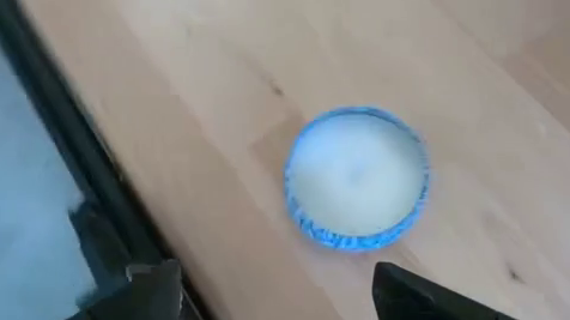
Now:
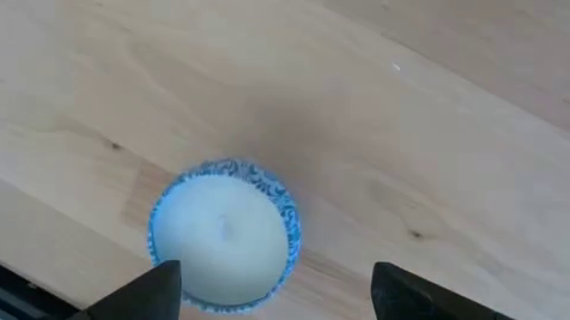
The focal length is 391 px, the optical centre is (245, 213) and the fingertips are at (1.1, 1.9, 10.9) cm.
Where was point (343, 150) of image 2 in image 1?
[472, 174]
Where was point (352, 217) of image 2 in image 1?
[459, 236]
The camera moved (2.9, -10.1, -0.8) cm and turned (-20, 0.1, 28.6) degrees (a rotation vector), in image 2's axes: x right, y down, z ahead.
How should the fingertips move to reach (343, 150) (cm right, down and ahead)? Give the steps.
Same point in image 1: (472, 174)
Lens distortion: small
Without the rotation = (472, 174) rotated by (20, -0.1, -28.6) degrees = (417, -97)
Parallax in y = -97 - 150 = -247 px
Pixels from centre = -97 - 213 = -310 px
Depth = (focal length · move down - pixels from centre · move ahead) / parallax = (391 · (-10.1) - (-310) · (-0.8)) / (-247) = (-3949.1 - 248) / (-247) = -4197.1 / (-247) = 17.0 cm
Right of the camera = (x - centre x) · depth / focal length = (343 - 245) · 17.0 / 391 = 4.3 cm
Down from the camera = (y - centre y) · depth / focal length = (150 - 213) · 17.0 / 391 = -2.7 cm
Offset = (right, down, depth) - fingertips = (4.3, -2.7, 17.0) - (1.1, 1.9, 10.9) = (3.2, -4.6, 6.1) cm
Is that point where the fingertips would close? no
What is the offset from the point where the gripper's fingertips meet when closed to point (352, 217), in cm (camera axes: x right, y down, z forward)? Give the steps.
Same point in image 1: (459, 236)
Lens distortion: small
Without the rotation = (459, 236) rotated by (20, -0.1, -28.6) degrees = (426, -16)
Parallax in y = -16 - 217 = -233 px
Pixels from centre = -16 - 213 = -229 px
Depth = (focal length · move down - pixels from centre · move ahead) / parallax = (391 · (-10.1) - (-229) · (-0.8)) / (-233) = (-3949.1 - 183.2) / (-233) = -4132.3 / (-233) = 17.7 cm
Right of the camera = (x - centre x) · depth / focal length = (352 - 245) · 17.7 / 391 = 4.8 cm
Down from the camera = (y - centre y) · depth / focal length = (217 - 213) · 17.7 / 391 = 0.2 cm
Offset = (right, down, depth) - fingertips = (4.8, 0.2, 17.7) - (1.1, 1.9, 10.9) = (3.7, -1.7, 6.8) cm
Is that point where the fingertips would close? no
